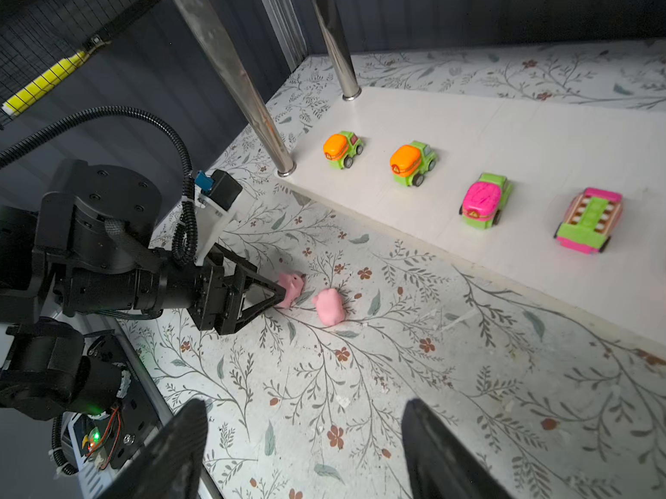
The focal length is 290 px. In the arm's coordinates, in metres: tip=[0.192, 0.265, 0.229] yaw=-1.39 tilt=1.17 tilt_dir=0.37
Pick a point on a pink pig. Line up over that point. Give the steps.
Pink pig: pixel (327, 301)
Where the gripper would land: (399, 461)
Offset right in the image ≈ -0.048 m
Offset up in the image ≈ 0.142 m
Image right, in the arm's axes = (cos(yaw), sin(yaw)) = (cos(-1.39), sin(-1.39)) = (0.180, -0.984)
Image up, in the arm's axes = (-sin(yaw), cos(yaw)) = (0.984, 0.180)
Move = offset right * image right + offset up * image up = -0.048 * (0.180, -0.984) + 0.142 * (0.984, 0.180) = (0.131, 0.073) m
New position = tip + move = (0.192, 0.265) + (0.131, 0.073) = (0.323, 0.338) m
Length of the move = sqrt(0.131^2 + 0.073^2) = 0.150 m
Lined up to begin with (within 0.02 m)? 0.150 >= 0.02, so no
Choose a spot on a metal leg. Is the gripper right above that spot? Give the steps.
Metal leg: pixel (204, 14)
Where the gripper would land: (399, 461)
Offset right in the image ≈ -0.078 m
Offset up in the image ≈ 0.312 m
Image right, in the arm's axes = (cos(yaw), sin(yaw)) = (cos(-1.39), sin(-1.39)) = (0.180, -0.984)
Image up, in the arm's axes = (-sin(yaw), cos(yaw)) = (0.984, 0.180)
Move = offset right * image right + offset up * image up = -0.078 * (0.180, -0.984) + 0.312 * (0.984, 0.180) = (0.293, 0.133) m
New position = tip + move = (0.192, 0.265) + (0.293, 0.133) = (0.485, 0.398) m
Length of the move = sqrt(0.293^2 + 0.133^2) = 0.322 m
Lined up (within 0.02 m)? 0.322 >= 0.02, so no
